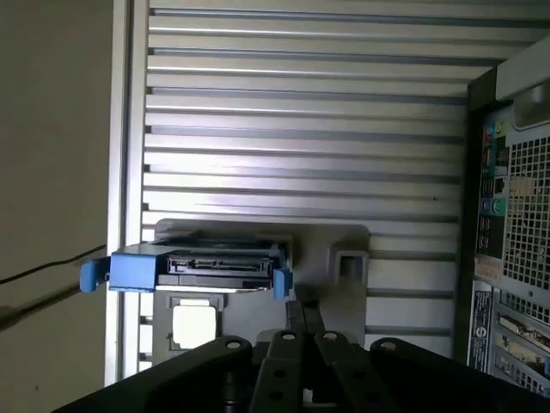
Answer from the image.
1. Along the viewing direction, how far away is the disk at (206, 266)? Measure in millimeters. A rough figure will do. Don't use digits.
One hundred ninety-nine millimetres
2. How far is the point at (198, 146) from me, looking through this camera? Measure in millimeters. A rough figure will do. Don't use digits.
Three hundred fifty millimetres
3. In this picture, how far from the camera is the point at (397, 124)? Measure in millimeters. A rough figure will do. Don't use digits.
Three hundred forty-two millimetres
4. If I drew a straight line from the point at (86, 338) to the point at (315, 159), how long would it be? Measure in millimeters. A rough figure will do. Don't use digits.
One thousand one hundred thirty-seven millimetres
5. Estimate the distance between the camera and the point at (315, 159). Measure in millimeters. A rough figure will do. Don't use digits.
Three hundred forty-five millimetres
